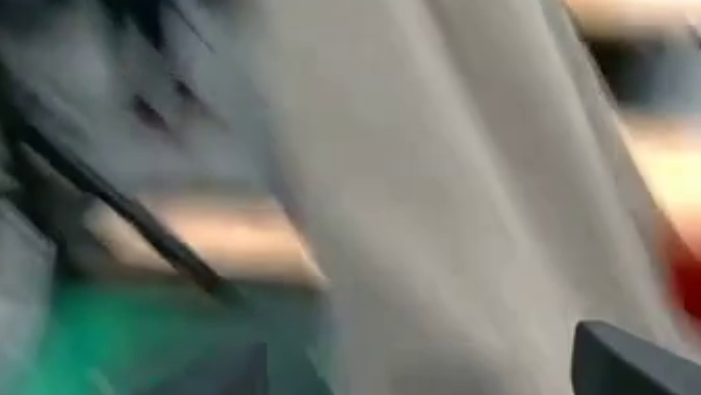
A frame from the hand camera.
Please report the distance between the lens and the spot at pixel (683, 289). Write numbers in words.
five hundred seventy-two millimetres

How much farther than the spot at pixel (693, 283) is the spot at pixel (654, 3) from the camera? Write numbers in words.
one thousand two hundred forty-five millimetres

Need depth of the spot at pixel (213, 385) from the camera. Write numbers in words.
eighty millimetres

